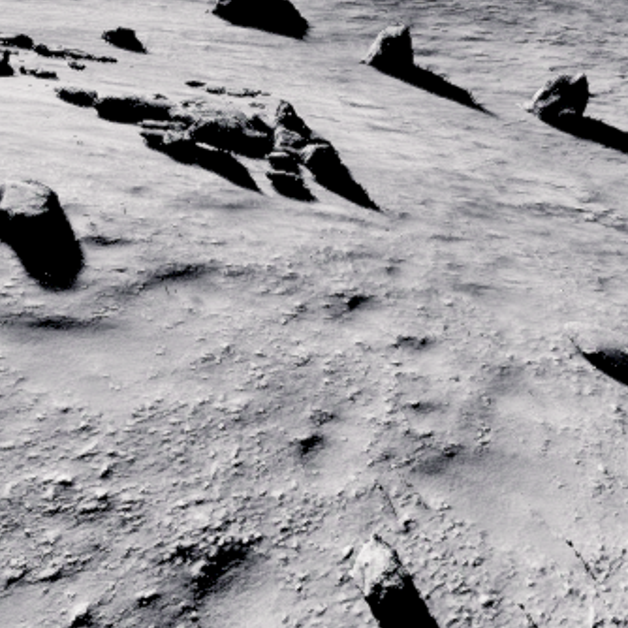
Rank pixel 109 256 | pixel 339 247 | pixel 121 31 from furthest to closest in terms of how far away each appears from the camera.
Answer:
pixel 121 31 > pixel 339 247 > pixel 109 256

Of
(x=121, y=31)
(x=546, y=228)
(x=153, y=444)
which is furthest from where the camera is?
(x=121, y=31)

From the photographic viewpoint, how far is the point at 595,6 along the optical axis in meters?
54.0

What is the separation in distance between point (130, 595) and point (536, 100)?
2698 centimetres

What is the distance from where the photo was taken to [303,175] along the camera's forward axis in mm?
12415

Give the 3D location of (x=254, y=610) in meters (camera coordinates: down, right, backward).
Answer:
(1.95, -0.35, -4.29)

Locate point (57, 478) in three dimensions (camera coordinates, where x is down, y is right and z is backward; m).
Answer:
(1.17, -1.81, -4.87)

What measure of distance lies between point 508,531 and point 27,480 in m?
3.78

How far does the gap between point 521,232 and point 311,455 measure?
9105 mm

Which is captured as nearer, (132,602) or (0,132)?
(132,602)

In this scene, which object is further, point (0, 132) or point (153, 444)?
point (0, 132)

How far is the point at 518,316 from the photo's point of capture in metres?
8.77

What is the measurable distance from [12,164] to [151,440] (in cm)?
613

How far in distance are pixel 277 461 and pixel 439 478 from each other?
1471mm

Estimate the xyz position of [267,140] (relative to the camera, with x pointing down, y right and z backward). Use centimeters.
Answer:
(-410, -98, -1411)

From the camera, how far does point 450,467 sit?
5670 millimetres

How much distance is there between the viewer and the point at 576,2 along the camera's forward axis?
174 feet

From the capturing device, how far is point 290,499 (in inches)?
200

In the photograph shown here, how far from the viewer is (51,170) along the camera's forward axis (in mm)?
9671

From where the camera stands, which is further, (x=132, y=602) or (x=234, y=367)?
(x=234, y=367)

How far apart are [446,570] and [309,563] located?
107cm

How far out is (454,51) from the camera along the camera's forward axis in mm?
33987

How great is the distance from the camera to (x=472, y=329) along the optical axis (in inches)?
318
